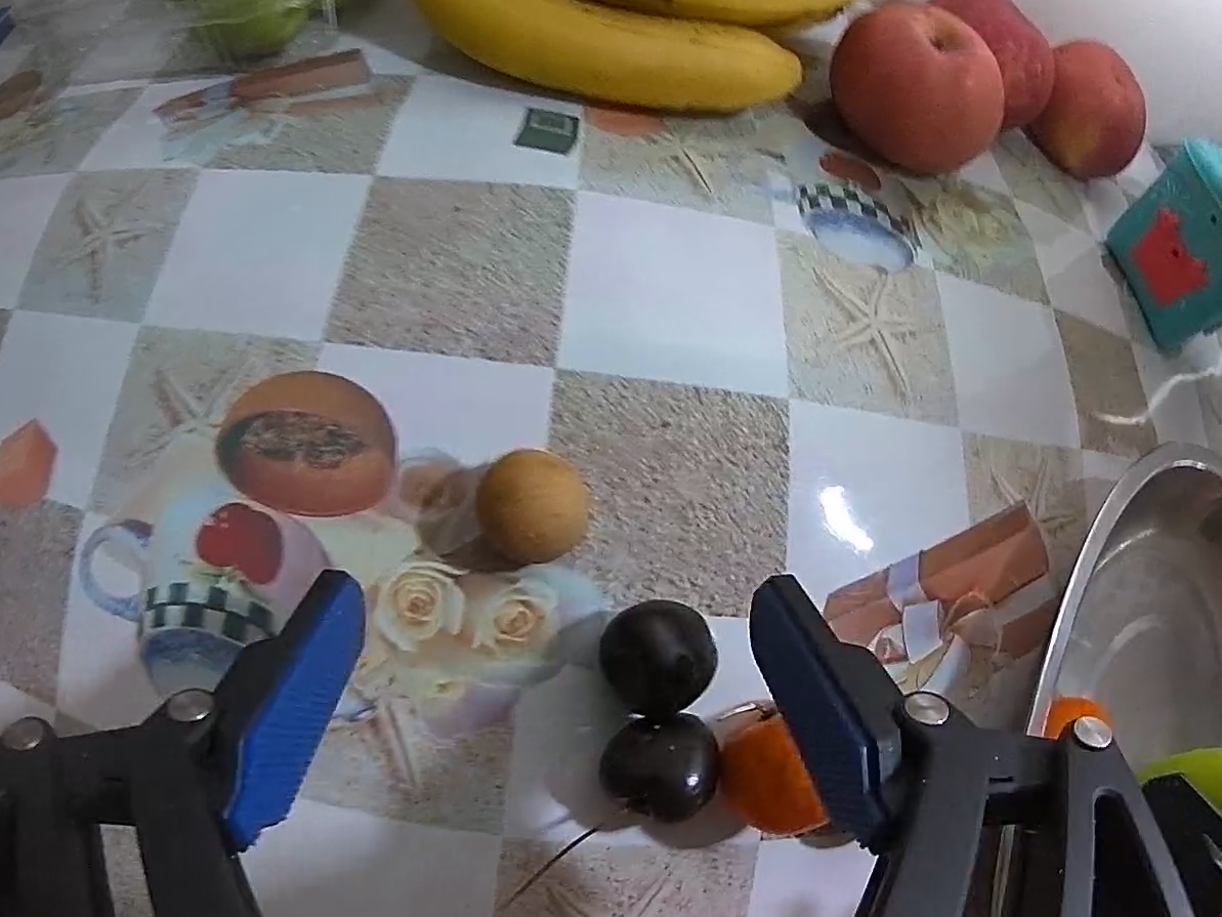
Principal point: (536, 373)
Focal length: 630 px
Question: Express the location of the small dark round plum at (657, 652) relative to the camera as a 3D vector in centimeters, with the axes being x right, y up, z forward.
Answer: [2.3, -5.2, 12.7]

